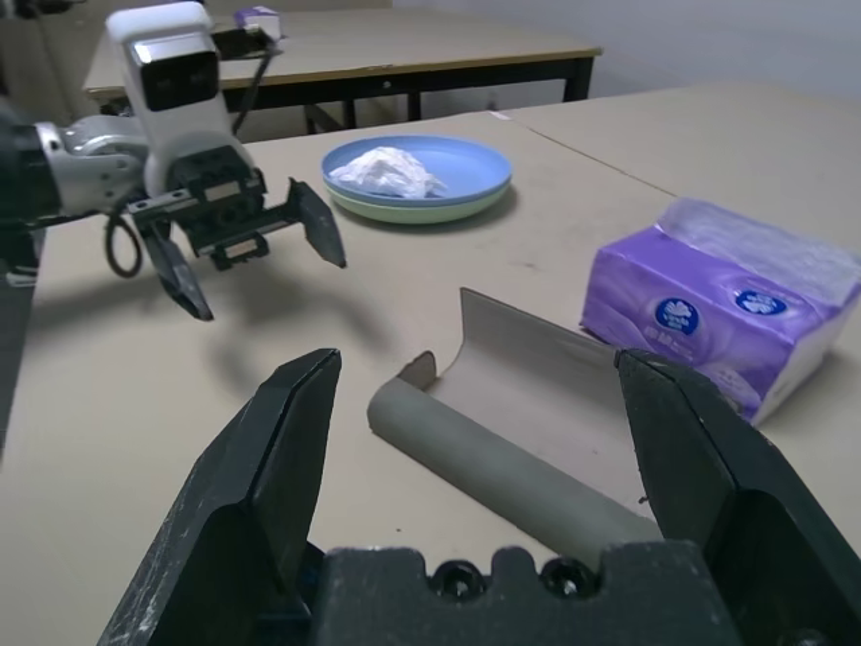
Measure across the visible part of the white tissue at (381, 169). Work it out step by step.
True span ~ 8.7 cm
Opposite edges: (346, 165), (436, 177)
Span in the image = sqrt((436 - 346)**2 + (177 - 165)**2) = 91 px
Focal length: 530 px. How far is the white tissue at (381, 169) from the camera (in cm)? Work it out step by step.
Distance = focal length * true span / span in the image = 530 * 8.7 / 91 = 50.7 cm
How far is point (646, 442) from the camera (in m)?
0.109
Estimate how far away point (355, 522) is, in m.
0.239
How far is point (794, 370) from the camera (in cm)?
28.4
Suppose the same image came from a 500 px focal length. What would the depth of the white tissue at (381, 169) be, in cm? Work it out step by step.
Distance = focal length * true span / span in the image = 500 * 8.7 / 91 = 47.8 cm
